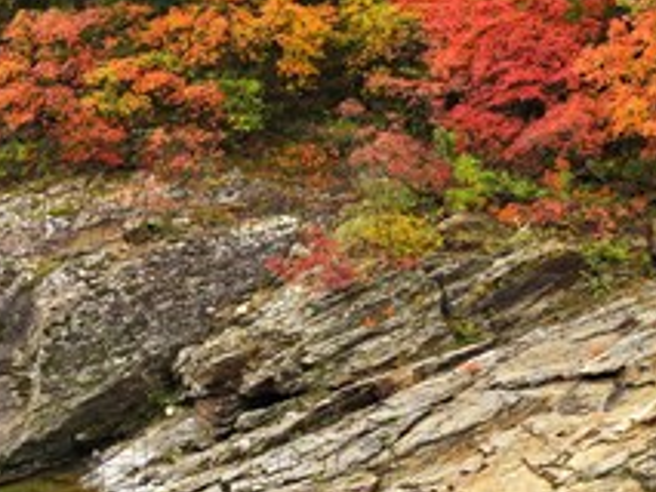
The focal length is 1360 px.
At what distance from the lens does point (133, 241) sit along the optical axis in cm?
2087

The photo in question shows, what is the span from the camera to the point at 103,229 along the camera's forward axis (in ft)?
70.1

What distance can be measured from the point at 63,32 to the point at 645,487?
46.0ft

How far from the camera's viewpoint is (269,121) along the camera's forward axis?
23518 mm

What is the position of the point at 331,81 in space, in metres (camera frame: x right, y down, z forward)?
(0.06, -2.84, 23.64)

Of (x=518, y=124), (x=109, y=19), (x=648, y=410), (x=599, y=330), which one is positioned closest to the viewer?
(x=648, y=410)

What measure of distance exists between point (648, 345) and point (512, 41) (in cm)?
638

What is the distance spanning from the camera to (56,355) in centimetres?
1940

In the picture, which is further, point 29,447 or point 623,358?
point 29,447

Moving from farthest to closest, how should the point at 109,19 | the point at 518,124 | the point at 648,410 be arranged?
the point at 109,19 > the point at 518,124 > the point at 648,410

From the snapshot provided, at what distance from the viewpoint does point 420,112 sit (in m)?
22.4

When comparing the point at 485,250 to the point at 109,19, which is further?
the point at 109,19

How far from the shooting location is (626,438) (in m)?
13.6

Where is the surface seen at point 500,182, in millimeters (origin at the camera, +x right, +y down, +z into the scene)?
(2509, -911, 19764)

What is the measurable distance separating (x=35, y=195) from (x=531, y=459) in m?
11.4

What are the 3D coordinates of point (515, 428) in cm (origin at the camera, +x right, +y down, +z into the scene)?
(206, 201, 1481)

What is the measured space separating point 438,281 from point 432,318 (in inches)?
25.1

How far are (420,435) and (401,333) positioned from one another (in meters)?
2.60

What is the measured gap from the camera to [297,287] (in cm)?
1909

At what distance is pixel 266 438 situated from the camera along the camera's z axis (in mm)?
16622

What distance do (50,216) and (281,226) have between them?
12.7 ft

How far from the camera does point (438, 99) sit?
20.7 metres

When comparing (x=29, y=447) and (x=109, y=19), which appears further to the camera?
(x=109, y=19)
